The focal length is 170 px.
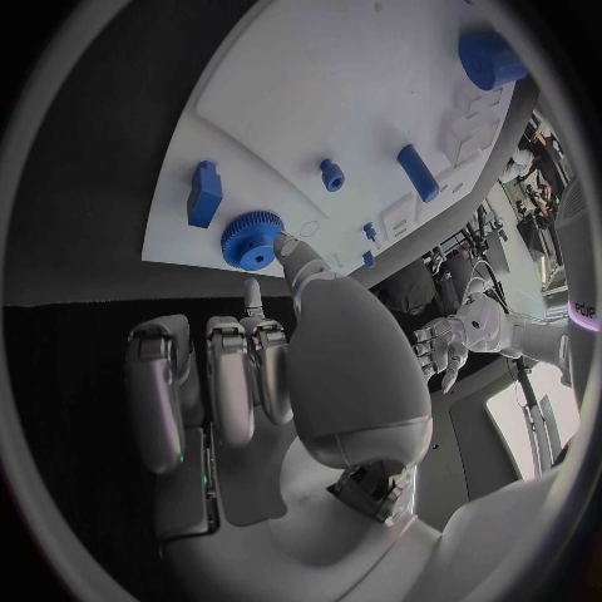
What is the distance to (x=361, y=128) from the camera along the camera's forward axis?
7.4cm

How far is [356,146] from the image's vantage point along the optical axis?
84 mm

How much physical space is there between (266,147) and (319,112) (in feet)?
0.096

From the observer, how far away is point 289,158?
0.079 meters

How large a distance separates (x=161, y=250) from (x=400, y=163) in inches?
7.61

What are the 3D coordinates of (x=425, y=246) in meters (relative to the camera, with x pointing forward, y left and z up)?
(0.494, -0.468, 0.159)

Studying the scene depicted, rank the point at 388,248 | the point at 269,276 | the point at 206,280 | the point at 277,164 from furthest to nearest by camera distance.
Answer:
the point at 388,248 > the point at 269,276 > the point at 206,280 > the point at 277,164

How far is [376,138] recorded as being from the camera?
8.1 cm

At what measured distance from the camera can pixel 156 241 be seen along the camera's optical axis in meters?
0.097

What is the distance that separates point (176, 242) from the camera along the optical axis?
10.8 centimetres

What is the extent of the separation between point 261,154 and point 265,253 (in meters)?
0.075

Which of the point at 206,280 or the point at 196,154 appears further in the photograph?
the point at 206,280

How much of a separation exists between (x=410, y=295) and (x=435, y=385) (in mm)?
2357

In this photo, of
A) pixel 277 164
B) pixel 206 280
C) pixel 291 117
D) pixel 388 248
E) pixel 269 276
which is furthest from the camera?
pixel 388 248

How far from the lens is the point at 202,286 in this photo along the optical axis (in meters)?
0.185

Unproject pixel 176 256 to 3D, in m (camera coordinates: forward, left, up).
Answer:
(0.119, 0.100, 0.030)

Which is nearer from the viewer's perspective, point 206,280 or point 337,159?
point 337,159

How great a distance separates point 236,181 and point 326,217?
0.098 m

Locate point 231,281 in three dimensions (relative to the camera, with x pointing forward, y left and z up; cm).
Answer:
(20.4, 8.2, 2.0)

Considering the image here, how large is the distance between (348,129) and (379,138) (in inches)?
1.06

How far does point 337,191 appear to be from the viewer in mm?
117

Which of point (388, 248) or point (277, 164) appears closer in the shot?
point (277, 164)

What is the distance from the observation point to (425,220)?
25.8 centimetres
